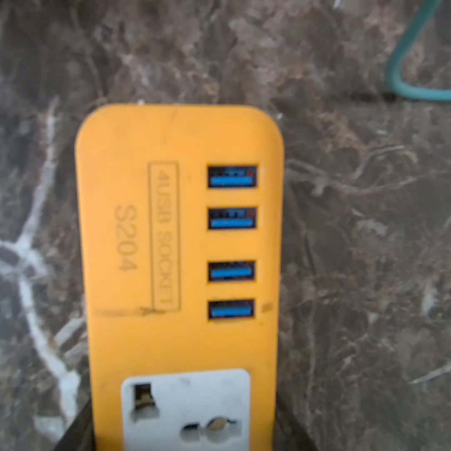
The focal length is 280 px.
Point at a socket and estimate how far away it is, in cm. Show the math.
Position in the image: (187, 410)
Opposite edges: (123, 438), (249, 429)
Span in the image = √((249 - 123)² + (438 - 429)²) = 126 px
True span ≈ 3.3 cm
Depth = focal length × true span / span in the image = 280 × 3.3 / 126 = 7.3 cm
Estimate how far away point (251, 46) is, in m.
0.096
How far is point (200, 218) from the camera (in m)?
0.066
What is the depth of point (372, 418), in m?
0.132
